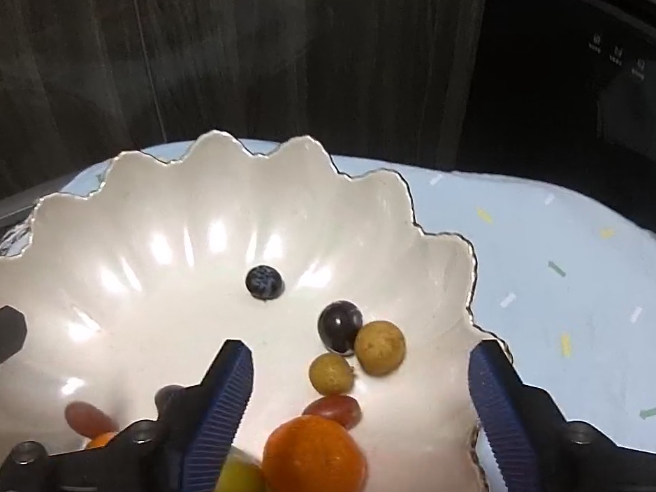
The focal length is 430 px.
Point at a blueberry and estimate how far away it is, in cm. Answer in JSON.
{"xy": [264, 281], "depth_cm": 25.0}
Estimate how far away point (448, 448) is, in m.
0.160
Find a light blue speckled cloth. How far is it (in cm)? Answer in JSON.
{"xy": [578, 281], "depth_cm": 27.3}
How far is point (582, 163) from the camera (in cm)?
42.9
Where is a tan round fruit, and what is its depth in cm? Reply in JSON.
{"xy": [381, 346], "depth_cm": 20.6}
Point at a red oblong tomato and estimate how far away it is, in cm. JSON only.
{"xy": [89, 421], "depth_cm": 17.8}
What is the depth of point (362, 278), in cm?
24.7
